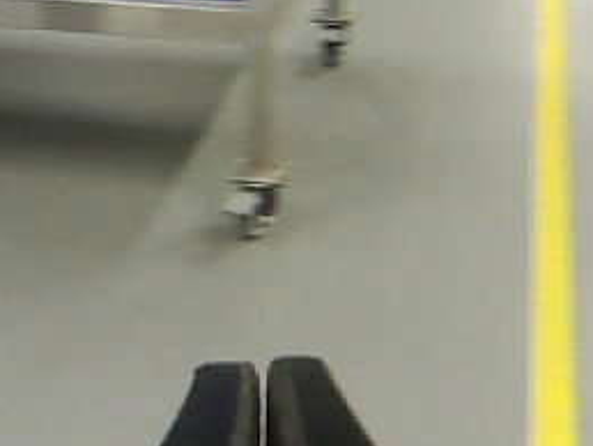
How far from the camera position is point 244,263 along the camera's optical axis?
1830 mm

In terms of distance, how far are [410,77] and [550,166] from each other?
1.509 ft

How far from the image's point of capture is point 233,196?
1874mm

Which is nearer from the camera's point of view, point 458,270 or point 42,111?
point 458,270

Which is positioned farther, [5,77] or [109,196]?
[5,77]

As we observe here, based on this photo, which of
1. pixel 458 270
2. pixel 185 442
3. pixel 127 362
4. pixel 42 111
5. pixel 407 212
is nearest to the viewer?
pixel 185 442

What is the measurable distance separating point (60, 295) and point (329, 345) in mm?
432

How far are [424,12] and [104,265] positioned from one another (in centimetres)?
127.7

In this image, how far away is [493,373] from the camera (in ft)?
5.220

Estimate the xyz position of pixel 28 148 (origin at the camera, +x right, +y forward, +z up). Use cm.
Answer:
(-51.8, 219.1, 14.4)

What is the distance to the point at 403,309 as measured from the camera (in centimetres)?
172.2

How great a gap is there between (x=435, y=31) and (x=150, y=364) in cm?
135.9

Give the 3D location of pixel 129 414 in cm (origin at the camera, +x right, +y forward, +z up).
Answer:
(-22.1, 152.7, -25.5)

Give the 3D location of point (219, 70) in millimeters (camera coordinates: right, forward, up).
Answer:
(-170, 2508, 339)

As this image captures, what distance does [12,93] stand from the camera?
2.408 m

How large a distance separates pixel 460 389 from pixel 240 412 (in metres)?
1.491

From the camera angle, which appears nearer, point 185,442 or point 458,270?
point 185,442

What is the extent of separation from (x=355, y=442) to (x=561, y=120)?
88.18 inches

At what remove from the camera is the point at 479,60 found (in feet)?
8.276

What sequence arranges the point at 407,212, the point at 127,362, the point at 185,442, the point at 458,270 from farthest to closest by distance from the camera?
the point at 407,212 > the point at 458,270 > the point at 127,362 > the point at 185,442

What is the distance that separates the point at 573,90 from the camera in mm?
2391

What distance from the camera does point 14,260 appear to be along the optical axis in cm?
184.4

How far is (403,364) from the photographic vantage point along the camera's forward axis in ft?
5.284
